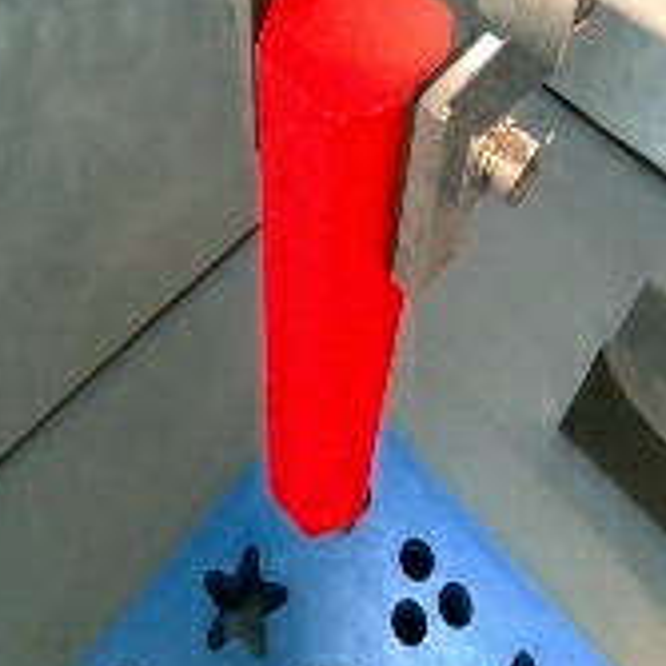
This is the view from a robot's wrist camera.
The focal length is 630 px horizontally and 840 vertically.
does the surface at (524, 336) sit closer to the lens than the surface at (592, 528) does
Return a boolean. False
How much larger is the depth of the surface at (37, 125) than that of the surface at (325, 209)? 250mm
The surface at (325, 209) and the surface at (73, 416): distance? 345mm
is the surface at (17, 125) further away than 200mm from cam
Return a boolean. True
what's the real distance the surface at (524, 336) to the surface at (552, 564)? 132mm
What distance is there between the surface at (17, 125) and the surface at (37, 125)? 12mm
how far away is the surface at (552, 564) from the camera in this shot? 398mm
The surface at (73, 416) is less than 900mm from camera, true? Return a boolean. True
